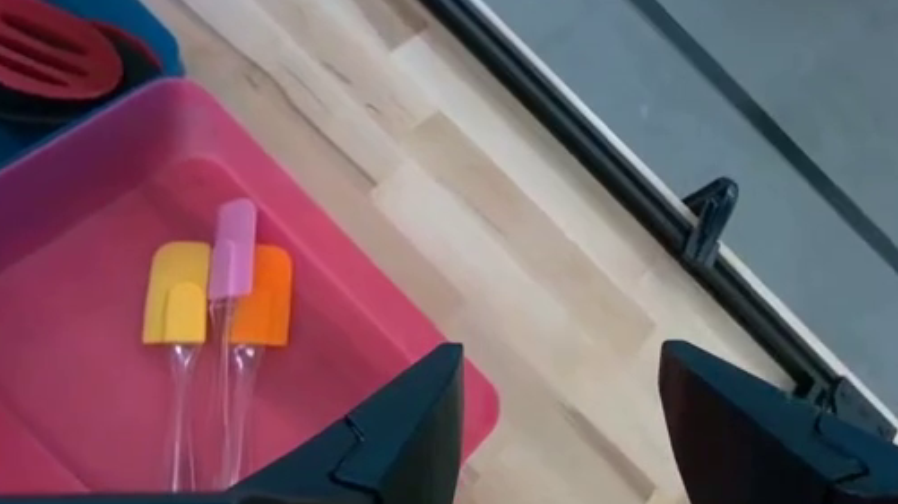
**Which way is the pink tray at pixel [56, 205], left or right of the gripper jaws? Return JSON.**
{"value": "left"}

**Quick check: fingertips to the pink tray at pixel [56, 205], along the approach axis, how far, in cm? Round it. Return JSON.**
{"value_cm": 21}

